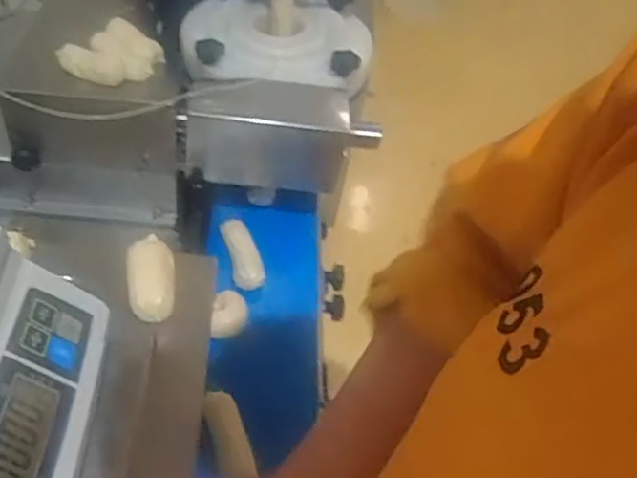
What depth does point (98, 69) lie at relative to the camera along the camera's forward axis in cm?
79.1

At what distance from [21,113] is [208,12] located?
1.008 ft

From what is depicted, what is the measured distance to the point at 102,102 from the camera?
0.770 metres

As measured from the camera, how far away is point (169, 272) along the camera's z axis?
1.815 ft

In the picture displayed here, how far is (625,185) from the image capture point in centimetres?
25.8

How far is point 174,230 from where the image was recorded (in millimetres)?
932

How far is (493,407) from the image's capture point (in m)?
0.249

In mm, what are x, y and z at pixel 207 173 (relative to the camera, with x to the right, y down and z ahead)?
(-149, -86, 835)

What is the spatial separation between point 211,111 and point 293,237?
24.0 cm

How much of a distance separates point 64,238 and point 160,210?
148 mm

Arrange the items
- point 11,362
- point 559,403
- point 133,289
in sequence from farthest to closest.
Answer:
point 133,289 > point 11,362 > point 559,403

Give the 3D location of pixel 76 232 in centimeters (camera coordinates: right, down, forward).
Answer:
(-35.8, -0.9, 90.9)

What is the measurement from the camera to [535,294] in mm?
269

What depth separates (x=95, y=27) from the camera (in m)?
1.061

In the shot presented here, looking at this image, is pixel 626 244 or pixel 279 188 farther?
pixel 279 188

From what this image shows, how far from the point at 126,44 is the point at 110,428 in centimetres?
54.3

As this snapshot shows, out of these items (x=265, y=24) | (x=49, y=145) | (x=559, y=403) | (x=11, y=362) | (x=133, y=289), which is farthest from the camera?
(x=265, y=24)

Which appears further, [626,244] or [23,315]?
[23,315]

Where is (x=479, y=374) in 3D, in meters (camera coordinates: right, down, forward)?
(0.064, 0.055, 0.270)

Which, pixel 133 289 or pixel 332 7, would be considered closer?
pixel 133 289

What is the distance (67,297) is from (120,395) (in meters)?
0.094

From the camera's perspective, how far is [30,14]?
1056 millimetres

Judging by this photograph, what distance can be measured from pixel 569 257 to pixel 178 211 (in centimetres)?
72.7
